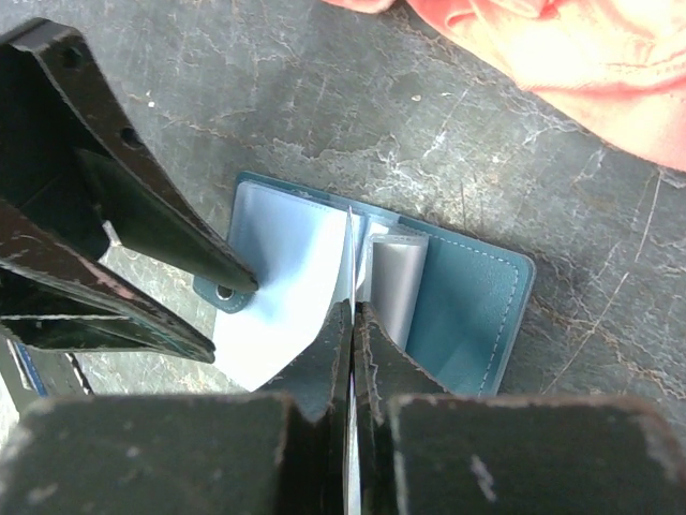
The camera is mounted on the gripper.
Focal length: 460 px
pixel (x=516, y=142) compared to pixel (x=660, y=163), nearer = pixel (x=660, y=163)
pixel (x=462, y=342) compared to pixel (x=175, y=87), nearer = pixel (x=462, y=342)
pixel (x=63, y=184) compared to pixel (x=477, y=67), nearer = pixel (x=477, y=67)
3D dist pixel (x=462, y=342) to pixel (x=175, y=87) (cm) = 22.0
